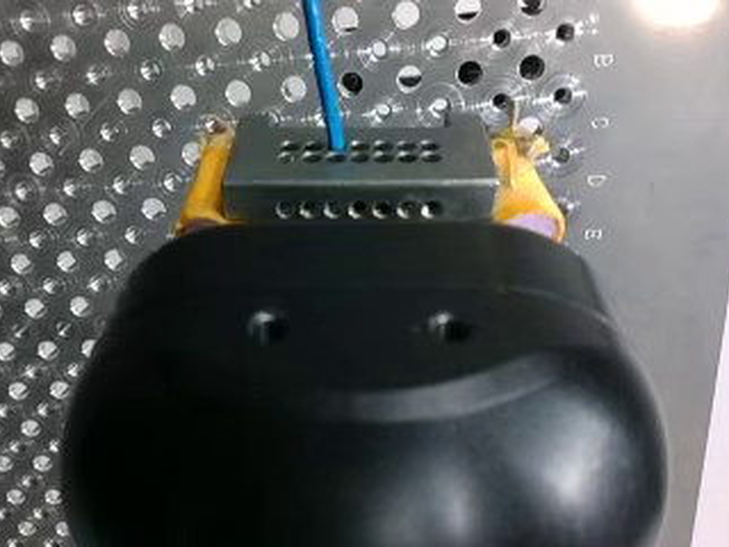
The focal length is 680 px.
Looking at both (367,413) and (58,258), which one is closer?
(367,413)

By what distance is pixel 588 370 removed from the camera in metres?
0.075

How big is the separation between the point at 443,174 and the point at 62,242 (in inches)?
7.97

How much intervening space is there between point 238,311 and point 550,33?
0.613 feet

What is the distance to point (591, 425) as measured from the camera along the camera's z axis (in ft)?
0.239

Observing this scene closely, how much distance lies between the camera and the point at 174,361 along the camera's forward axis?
7.3cm

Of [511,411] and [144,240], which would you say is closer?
[511,411]

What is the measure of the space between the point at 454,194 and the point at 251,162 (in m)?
0.037

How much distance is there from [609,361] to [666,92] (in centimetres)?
18.6

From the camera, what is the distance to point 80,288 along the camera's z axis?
27.8cm

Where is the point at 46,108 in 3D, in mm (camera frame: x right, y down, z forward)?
(-117, -61, 249)

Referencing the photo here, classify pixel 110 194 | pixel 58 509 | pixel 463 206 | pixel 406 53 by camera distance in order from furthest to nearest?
pixel 58 509 > pixel 110 194 > pixel 406 53 > pixel 463 206

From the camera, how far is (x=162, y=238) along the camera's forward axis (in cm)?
26.8

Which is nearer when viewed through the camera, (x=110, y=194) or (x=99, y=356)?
(x=99, y=356)

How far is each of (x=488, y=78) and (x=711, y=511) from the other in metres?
0.238

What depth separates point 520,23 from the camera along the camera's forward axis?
0.228 metres

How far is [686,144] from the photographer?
0.240 metres

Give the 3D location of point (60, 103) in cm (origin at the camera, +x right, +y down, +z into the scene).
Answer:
(-11.2, -6.2, 24.8)

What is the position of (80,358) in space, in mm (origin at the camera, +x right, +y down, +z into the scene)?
(-124, 37, 293)

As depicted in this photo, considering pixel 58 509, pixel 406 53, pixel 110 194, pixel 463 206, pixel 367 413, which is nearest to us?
pixel 367 413

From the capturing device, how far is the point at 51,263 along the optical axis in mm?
274

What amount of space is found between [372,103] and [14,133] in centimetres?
13.6

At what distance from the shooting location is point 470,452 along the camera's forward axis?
68 millimetres
